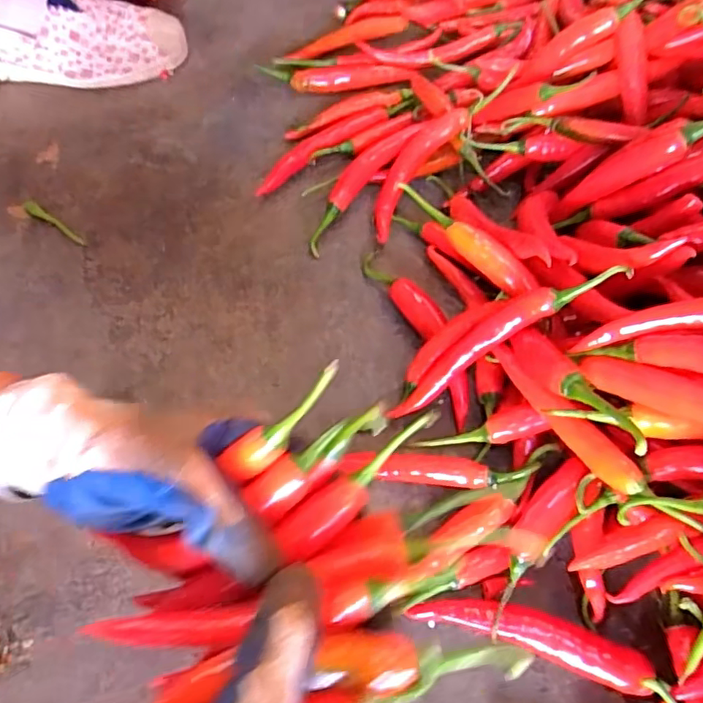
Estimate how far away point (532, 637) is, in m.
0.31
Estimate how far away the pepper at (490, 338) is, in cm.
35.6
